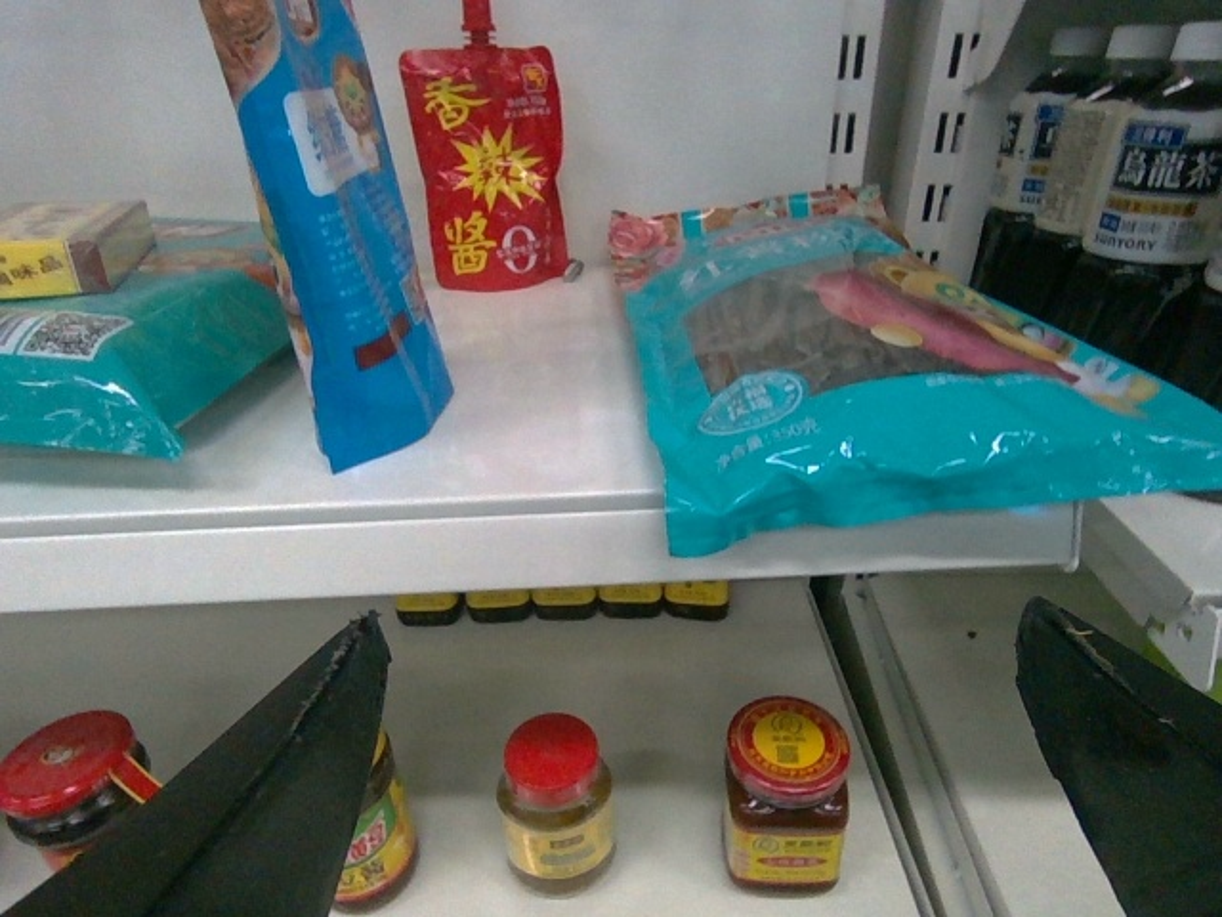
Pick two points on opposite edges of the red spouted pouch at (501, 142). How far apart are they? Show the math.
Physical size ≈ 9.6 cm
Edge pixels: (419, 157), (562, 132)
Size in pixels = sqrt((562 - 419)^2 + (157 - 132)^2) = 145 px
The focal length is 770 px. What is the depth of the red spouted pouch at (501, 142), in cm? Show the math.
Distance from the camera = focal length * physical size / size in pixels = 770 * 9.6 / 145 = 51.0 cm
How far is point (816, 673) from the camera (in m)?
0.638
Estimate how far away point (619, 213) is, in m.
0.563
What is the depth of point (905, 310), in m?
0.334
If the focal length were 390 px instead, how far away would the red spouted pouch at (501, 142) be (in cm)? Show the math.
Distance from the camera = focal length * physical size / size in pixels = 390 * 9.6 / 145 = 25.8 cm
